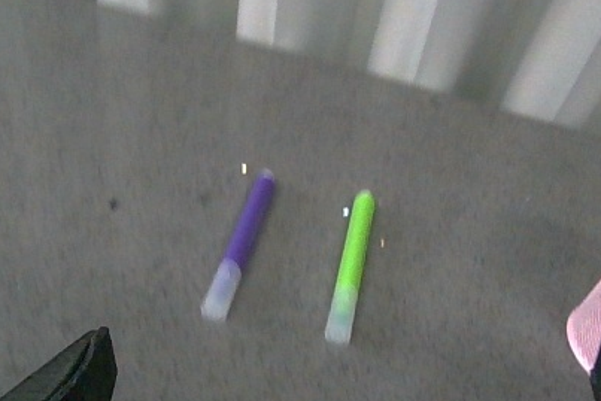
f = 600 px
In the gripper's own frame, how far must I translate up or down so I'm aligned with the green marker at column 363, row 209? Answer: Down 5.5 in
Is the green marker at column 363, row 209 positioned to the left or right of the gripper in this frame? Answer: Right
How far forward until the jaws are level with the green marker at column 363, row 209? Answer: 12.3 in
